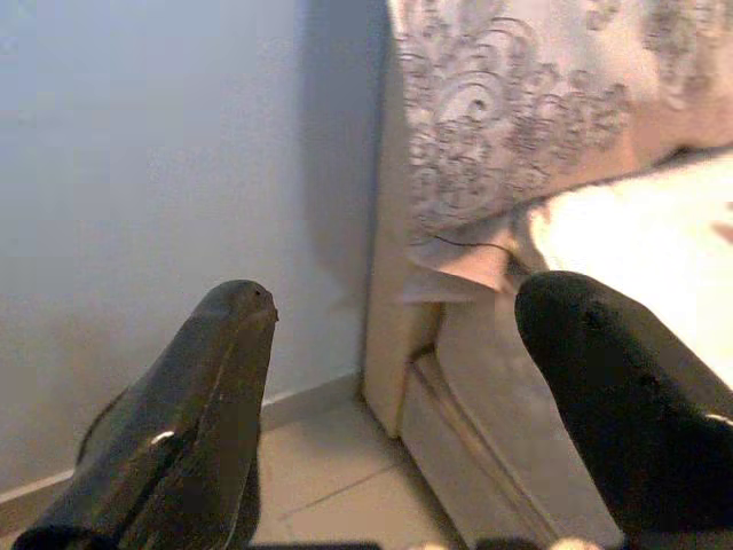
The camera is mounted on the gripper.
Which has the larger distance to the camera, point (423, 288) or point (242, 32)?
a) point (242, 32)
b) point (423, 288)
-> b
how far away is point (439, 195) from the camera in this shot
a) 87.8 centimetres
b) 46.4 centimetres
c) 166.4 centimetres
-> b
How far into the scene is point (680, 345), counting from the camera?
a) 7.0 centimetres
b) 12.0 centimetres
c) 2.4 centimetres
d) 4.1 centimetres
-> a
